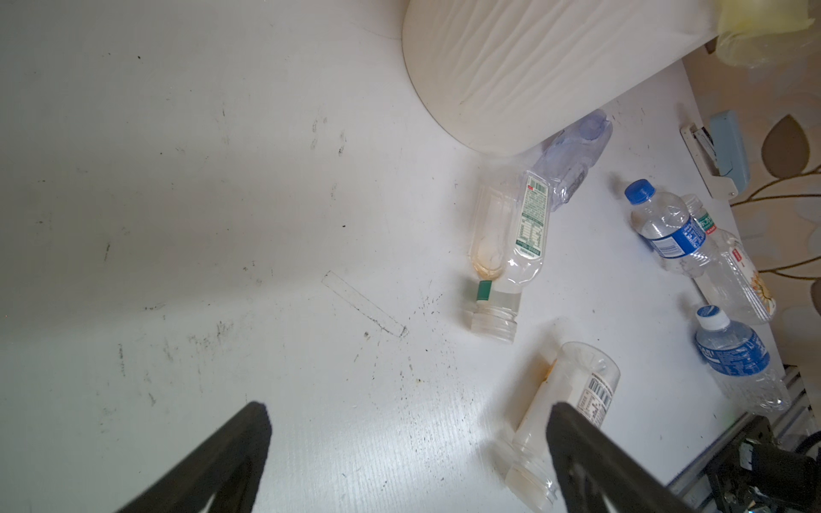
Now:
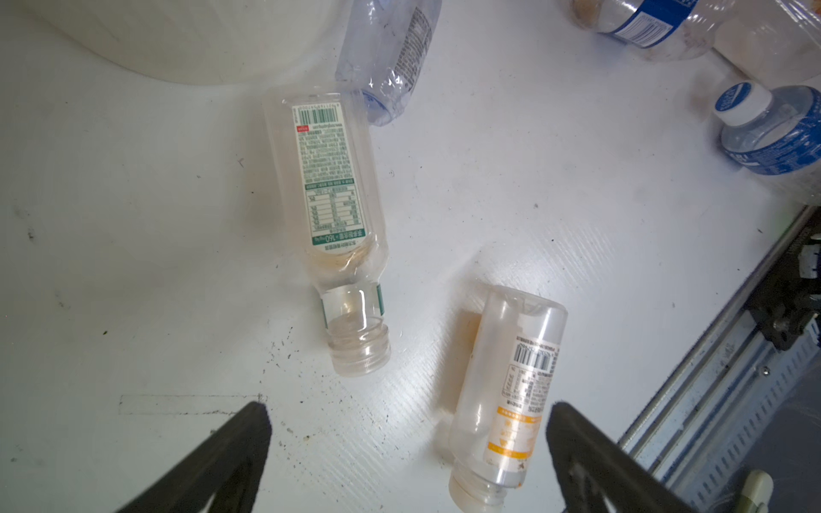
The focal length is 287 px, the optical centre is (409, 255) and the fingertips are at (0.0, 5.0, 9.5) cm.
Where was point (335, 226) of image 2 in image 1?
[529, 241]
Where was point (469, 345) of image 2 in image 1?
[536, 380]
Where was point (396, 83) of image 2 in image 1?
[563, 195]
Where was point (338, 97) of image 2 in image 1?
[547, 184]
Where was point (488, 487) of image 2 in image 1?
[548, 482]
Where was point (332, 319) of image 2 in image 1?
[494, 291]
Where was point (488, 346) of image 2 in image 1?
[566, 375]
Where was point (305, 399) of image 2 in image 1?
[429, 350]
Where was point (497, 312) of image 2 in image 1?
[575, 355]
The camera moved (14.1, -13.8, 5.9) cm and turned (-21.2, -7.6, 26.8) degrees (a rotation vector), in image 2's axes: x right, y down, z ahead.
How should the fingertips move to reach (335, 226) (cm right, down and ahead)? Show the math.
Match in image 1: (529, 241)
Lens distortion: small
Corrected for the turn = (529, 241) rotated by (21.2, 7.6, -26.8) degrees = (544, 49)
Parallax in x = 544 - 335 = 209 px
Pixels from centre = 544 - 409 = 135 px
Depth = (focal length * move right - pixels from centre * move ahead) / parallax = (287 * 14.1 - 135 * 5.9) / 209 = (4046.7 - 796.5) / 209 = 3250.2 / 209 = 15.6 cm
Right of the camera = (x - centre x) * depth / focal length = (335 - 409) * 15.6 / 287 = -4.0 cm
Down from the camera = (y - centre y) * depth / focal length = (226 - 255) * 15.6 / 287 = -1.6 cm
Offset = (right, down, depth) - fingertips = (-4.0, -1.6, 15.6) - (0.0, 5.0, 9.5) = (-4.0, -6.6, 6.1) cm
Between the fingers? no
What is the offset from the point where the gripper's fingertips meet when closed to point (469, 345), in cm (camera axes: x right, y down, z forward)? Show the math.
Match in image 1: (536, 380)
Lens distortion: small
Corrected for the turn = (536, 380) rotated by (21.2, 7.6, -26.8) degrees = (596, 196)
Parallax in y = 196 - 345 = -149 px
Pixels from centre = 196 - 255 = -59 px
Depth = (focal length * move down - pixels from centre * move ahead) / parallax = (287 * (-13.8) - (-59) * 5.9) / (-149) = (-3960.6 - (-348.1)) / (-149) = -3612.5 / (-149) = 24.2 cm
Right of the camera ~ 5.1 cm
Down from the camera ~ 7.1 cm
Offset = (right, down, depth) - fingertips = (5.1, 7.1, 24.2) - (0.0, 5.0, 9.5) = (5.1, 2.1, 14.7) cm
Between the fingers? no
